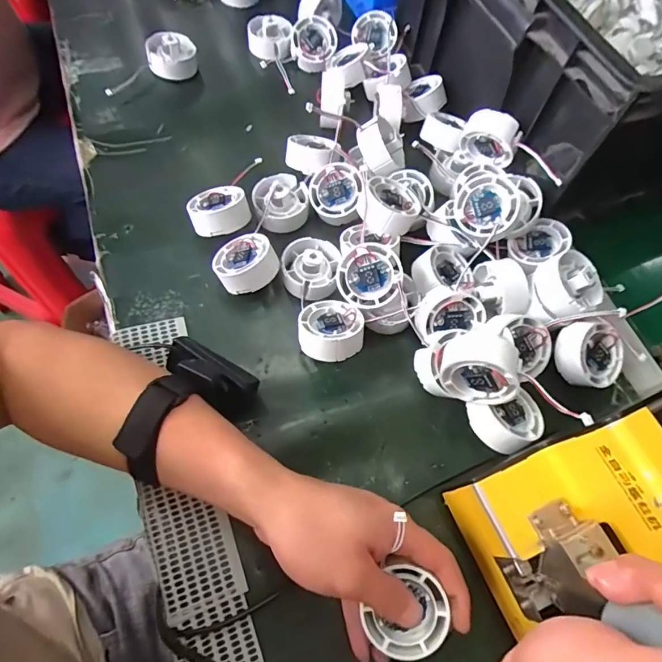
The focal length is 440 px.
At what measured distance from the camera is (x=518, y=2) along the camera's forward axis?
0.361m

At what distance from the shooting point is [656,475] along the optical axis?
212 mm

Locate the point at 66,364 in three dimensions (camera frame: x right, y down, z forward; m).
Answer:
(-0.182, 0.023, 0.305)

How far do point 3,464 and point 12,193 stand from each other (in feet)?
2.196

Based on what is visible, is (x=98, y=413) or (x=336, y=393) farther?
(x=336, y=393)

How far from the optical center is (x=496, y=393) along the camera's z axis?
32.1cm

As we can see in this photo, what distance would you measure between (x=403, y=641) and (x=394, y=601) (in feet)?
0.118

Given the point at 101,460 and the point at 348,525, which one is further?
the point at 101,460

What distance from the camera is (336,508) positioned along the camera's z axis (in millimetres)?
258

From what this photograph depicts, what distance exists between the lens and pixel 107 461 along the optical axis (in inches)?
11.86

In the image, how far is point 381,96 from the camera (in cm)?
46.7

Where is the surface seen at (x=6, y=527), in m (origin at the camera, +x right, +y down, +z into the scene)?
(-0.712, 0.432, 0.970)

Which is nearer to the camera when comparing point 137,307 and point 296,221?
point 137,307

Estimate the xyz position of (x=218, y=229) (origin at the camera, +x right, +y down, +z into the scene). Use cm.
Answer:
(-10.3, -9.2, 40.4)

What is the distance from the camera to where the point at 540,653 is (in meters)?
0.165

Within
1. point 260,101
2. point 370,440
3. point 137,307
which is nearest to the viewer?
point 370,440

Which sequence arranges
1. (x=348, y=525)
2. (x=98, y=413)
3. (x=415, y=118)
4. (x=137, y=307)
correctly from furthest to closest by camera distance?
(x=415, y=118) > (x=137, y=307) > (x=98, y=413) > (x=348, y=525)

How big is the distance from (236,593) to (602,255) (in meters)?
0.531

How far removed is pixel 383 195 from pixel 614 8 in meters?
0.394

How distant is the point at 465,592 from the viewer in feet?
0.883

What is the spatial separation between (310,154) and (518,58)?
0.201 m

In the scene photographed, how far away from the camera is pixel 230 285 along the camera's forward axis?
381 millimetres

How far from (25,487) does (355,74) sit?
110.0cm
